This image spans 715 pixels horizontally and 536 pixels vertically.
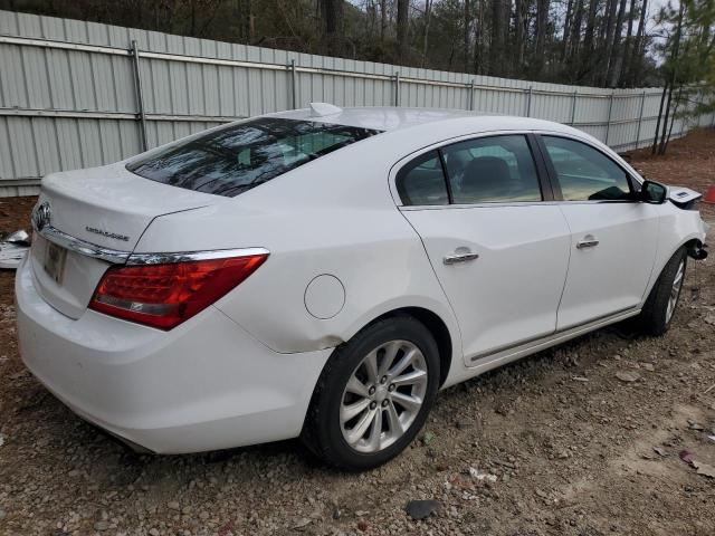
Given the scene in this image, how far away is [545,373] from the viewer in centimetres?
388

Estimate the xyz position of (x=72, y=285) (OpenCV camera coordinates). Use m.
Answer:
(-1.10, 0.07, 2.32)

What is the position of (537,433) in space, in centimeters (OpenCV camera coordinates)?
(95, 87, 317)

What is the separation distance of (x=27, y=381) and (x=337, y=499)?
6.47 feet

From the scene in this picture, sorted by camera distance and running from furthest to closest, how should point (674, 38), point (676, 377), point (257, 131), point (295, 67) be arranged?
point (674, 38)
point (295, 67)
point (676, 377)
point (257, 131)

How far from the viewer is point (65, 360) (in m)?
2.25

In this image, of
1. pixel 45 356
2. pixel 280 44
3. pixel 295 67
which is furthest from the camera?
pixel 280 44

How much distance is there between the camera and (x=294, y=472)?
107 inches

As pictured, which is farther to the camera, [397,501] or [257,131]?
[257,131]

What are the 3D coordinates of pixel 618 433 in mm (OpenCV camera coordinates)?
(1386, 881, 3207)

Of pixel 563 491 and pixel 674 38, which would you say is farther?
pixel 674 38

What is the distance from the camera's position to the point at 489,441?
3068mm

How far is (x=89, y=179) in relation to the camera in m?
2.75

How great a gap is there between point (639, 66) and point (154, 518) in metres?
33.8

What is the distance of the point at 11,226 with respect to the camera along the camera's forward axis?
259 inches

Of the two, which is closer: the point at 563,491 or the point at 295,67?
the point at 563,491

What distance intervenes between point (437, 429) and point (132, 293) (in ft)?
5.81

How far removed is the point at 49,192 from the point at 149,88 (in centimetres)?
638

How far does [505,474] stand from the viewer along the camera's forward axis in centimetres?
281

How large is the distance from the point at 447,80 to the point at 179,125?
7.14 meters

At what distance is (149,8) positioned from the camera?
12211 mm

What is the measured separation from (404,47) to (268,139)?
17.6 m

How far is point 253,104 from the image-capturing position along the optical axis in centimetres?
977
